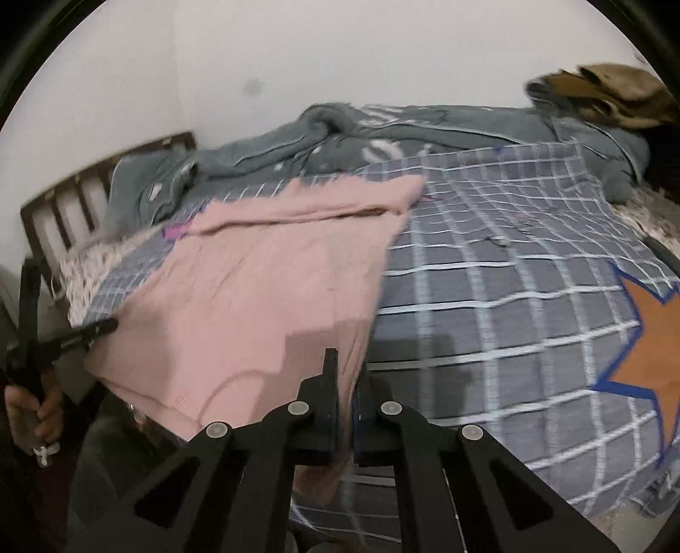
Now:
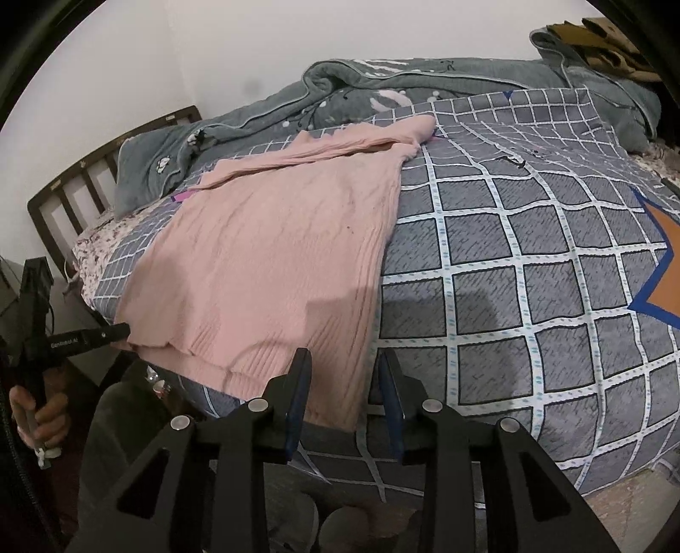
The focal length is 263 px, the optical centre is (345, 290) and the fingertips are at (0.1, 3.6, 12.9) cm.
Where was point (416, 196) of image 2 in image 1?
[400, 283]
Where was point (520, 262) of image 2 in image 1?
[490, 357]
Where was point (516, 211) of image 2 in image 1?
[493, 304]
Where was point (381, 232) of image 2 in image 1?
[366, 317]
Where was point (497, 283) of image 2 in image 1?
[468, 374]
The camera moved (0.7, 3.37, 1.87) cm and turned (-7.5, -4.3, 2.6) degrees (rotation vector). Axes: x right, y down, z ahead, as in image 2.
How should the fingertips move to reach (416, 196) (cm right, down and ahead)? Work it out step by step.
Match in image 1: (400, 283)
Lens distortion: too large to triangulate
Depth by eye ≈ 17.2 cm
Right of the camera ≈ 5.0 cm
Down from the camera ≈ -6.6 cm
From the fingertips = (right, down, depth) − fingertips = (5.0, -6.6, 17.2) − (0.1, 3.6, 12.9) = (4.9, -10.2, 4.3) cm
Between the fingers? no
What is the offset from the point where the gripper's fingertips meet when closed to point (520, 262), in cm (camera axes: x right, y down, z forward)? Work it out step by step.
Match in image 1: (490, 357)
Lens distortion: too large to triangulate
Depth by eye ≈ 12.3 cm
Right of the camera ≈ 9.8 cm
Down from the camera ≈ -1.5 cm
From the fingertips = (right, down, depth) − fingertips = (9.8, -1.5, 12.3) − (0.1, 3.6, 12.9) = (9.7, -5.1, -0.6) cm
Between the fingers? no
